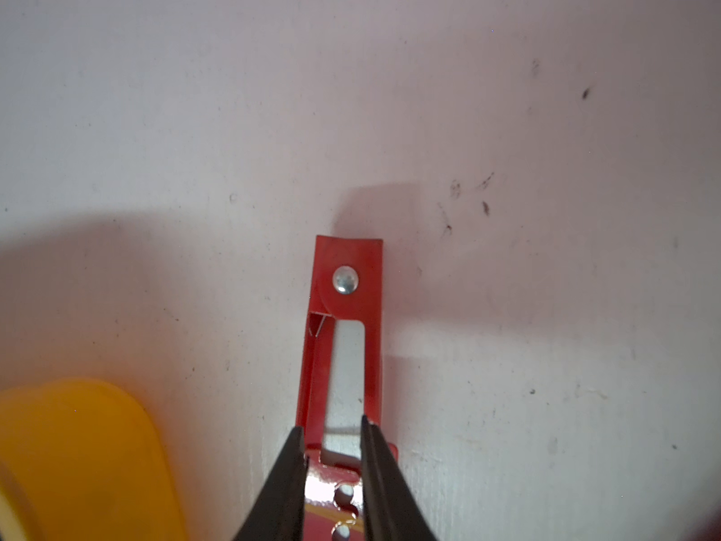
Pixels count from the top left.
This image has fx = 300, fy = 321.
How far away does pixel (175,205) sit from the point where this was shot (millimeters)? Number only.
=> 141
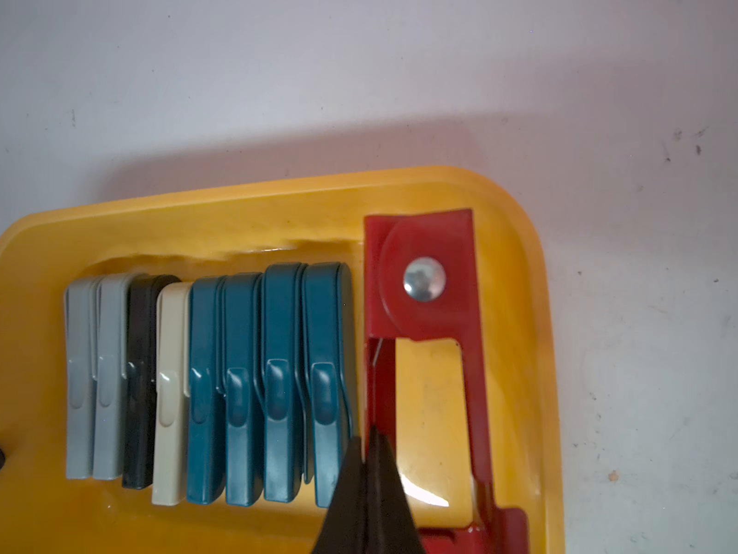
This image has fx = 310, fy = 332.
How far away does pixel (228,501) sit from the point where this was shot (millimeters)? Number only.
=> 207
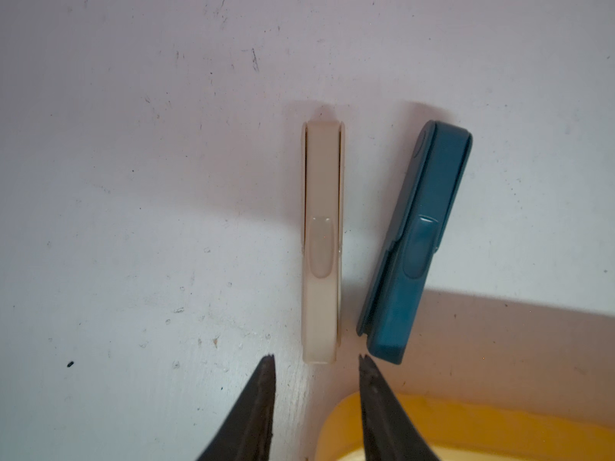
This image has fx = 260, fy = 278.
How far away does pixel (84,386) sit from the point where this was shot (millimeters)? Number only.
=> 202
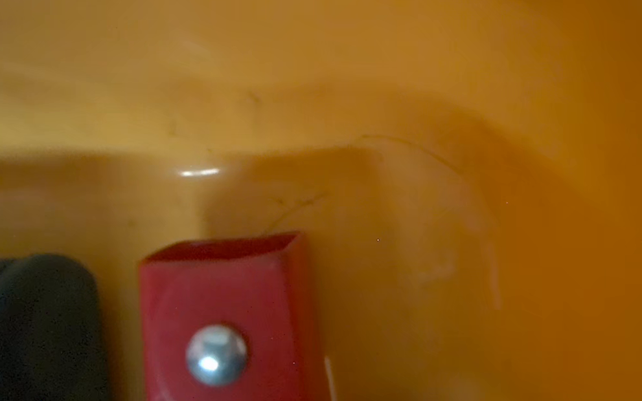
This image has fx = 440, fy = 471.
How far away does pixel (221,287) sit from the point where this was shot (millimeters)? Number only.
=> 81
